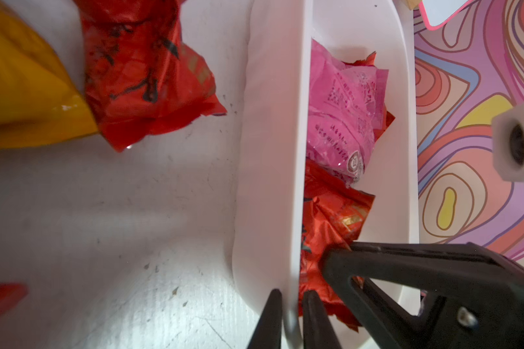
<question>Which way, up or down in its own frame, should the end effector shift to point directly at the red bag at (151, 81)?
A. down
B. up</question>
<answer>B.</answer>
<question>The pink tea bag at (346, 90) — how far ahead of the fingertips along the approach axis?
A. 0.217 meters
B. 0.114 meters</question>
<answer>B.</answer>
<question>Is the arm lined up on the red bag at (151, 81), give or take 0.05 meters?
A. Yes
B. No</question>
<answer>B.</answer>
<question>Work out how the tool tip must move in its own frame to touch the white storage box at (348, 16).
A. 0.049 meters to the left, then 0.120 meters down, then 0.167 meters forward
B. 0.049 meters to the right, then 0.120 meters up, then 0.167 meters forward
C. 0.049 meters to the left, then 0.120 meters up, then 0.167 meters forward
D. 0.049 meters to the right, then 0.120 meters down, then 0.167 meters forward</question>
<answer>B.</answer>
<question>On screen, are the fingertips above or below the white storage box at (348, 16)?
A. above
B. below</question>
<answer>B.</answer>
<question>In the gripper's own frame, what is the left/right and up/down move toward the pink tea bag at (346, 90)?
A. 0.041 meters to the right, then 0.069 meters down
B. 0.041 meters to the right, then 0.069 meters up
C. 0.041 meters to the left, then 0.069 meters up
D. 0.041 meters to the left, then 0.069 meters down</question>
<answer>B.</answer>
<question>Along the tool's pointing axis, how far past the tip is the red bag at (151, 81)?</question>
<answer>0.025 meters</answer>
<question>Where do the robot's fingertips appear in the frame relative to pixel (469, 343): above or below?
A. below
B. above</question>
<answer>B.</answer>
